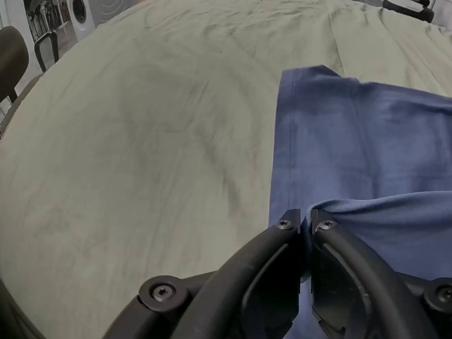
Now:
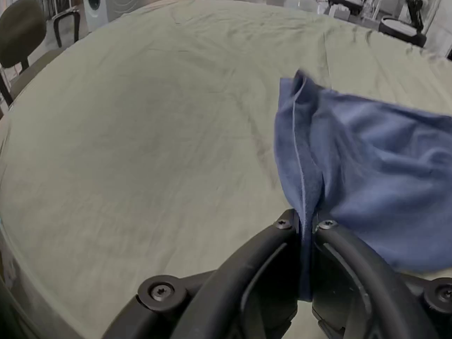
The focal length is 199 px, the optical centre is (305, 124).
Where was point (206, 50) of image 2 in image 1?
[174, 57]
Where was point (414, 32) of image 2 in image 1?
[420, 7]
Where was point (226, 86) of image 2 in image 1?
[192, 113]
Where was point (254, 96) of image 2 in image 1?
[233, 127]
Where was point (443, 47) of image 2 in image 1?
out of view
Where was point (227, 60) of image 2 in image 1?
[199, 69]
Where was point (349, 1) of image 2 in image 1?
out of view
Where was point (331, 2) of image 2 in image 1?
out of view
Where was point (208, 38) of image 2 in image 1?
[179, 40]
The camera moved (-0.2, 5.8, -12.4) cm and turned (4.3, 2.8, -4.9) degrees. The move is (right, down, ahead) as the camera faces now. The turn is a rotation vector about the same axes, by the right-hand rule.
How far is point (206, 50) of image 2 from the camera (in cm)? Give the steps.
Same point in image 1: (174, 57)
Lens distortion: too large to triangulate
Depth by eye ≈ 40.3 cm
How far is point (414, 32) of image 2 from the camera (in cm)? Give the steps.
Same point in image 1: (420, 7)
Lens distortion: too large to triangulate
Depth by eye ≈ 239.0 cm
